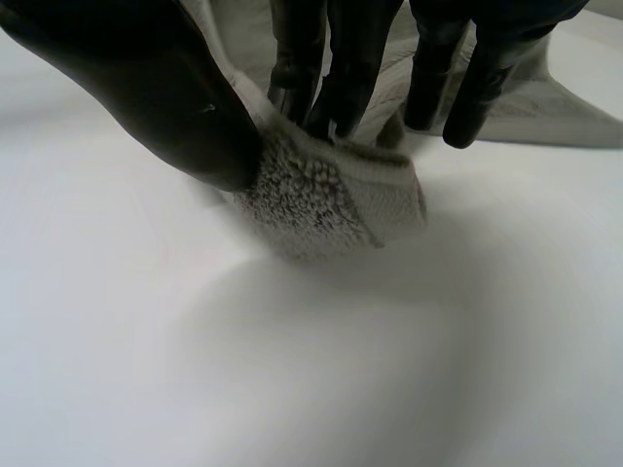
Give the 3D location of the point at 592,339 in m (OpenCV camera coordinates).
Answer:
(0.168, 0.064, 0.225)

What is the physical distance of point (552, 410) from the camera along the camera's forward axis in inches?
8.00

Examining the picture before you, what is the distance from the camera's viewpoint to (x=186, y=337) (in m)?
0.23

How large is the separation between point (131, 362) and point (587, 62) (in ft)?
1.73

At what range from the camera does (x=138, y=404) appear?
20.9 cm

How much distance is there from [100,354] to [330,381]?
5.36 inches

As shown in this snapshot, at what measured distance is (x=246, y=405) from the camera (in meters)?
0.20

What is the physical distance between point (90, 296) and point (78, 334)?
2.5cm

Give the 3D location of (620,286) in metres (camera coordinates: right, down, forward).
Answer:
(0.200, 0.036, 0.243)

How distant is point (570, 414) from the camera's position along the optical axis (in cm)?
20.2

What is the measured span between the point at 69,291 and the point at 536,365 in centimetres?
29.1

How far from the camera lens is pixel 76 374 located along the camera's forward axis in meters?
0.22

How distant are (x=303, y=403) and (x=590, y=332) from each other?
0.18m

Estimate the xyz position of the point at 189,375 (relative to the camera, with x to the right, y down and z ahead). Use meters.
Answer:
(-0.066, 0.081, 0.212)

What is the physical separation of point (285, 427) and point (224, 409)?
0.111ft

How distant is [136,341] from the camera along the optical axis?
229mm

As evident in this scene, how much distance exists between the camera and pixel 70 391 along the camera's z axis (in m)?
0.21

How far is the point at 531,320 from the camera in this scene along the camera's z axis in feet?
0.76
